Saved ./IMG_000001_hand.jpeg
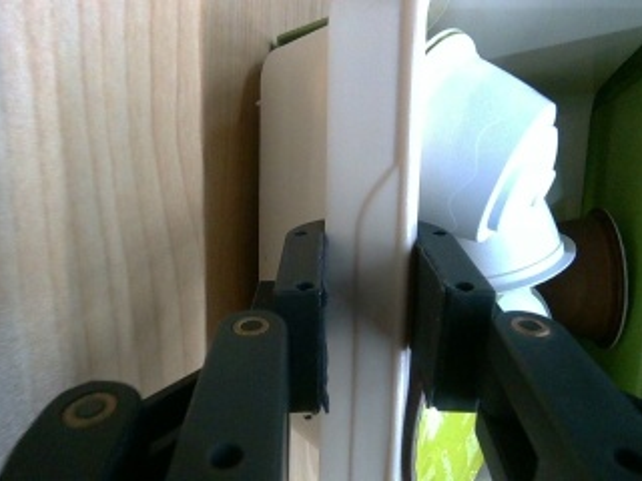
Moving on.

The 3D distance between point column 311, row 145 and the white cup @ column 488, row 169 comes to 0.041 m.
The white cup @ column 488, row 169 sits 0.097 m from the camera.
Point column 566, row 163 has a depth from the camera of 0.208 m.
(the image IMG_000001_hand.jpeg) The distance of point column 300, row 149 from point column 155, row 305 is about 0.054 m.
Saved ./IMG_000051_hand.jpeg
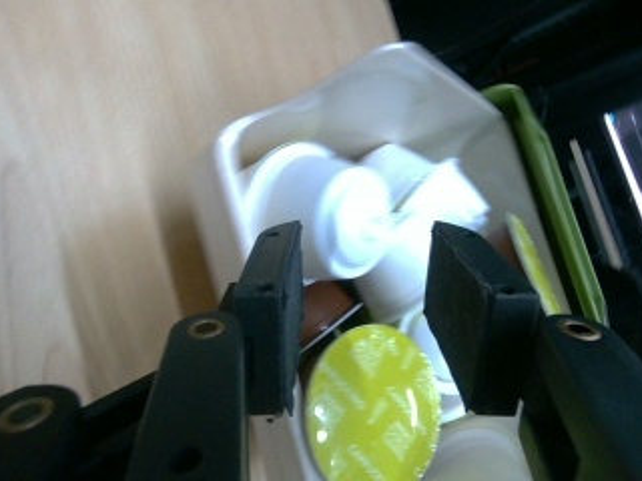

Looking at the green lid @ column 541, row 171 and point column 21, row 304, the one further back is the green lid @ column 541, row 171.
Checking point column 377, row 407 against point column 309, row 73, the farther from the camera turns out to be point column 309, row 73.
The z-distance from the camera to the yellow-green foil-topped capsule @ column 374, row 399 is 0.137 m.
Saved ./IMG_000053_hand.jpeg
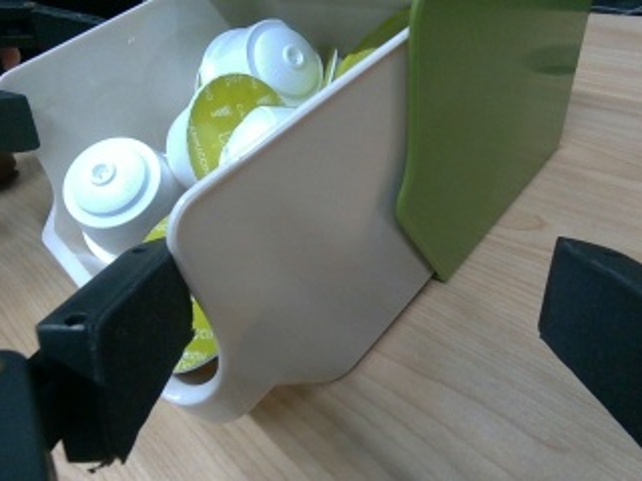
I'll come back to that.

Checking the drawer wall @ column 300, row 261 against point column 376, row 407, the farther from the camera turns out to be point column 376, row 407.
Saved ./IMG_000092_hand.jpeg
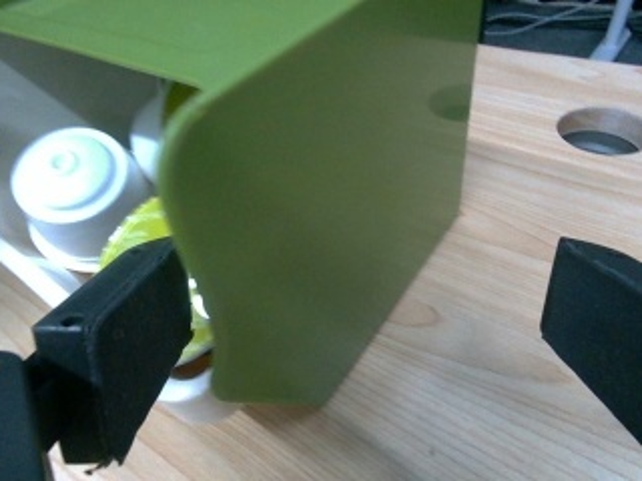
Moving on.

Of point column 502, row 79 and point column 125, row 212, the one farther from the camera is point column 502, row 79.
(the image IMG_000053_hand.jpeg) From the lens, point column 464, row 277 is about 0.194 m away.
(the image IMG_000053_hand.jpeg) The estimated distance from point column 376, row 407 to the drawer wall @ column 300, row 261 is 0.084 m.
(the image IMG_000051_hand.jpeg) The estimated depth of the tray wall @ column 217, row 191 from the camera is 0.137 m.
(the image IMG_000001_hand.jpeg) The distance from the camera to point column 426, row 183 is 0.101 m.
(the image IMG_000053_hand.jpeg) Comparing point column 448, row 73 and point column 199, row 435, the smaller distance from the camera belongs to point column 448, row 73.
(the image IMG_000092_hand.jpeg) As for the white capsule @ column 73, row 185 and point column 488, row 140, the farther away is point column 488, row 140.
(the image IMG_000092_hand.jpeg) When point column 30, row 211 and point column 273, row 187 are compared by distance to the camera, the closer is point column 273, row 187.
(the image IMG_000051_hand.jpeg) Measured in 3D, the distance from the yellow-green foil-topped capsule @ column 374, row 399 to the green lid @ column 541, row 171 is 0.141 m.
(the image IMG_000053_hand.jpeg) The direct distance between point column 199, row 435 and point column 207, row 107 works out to 0.124 m.
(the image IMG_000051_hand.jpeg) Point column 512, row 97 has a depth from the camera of 0.207 m.
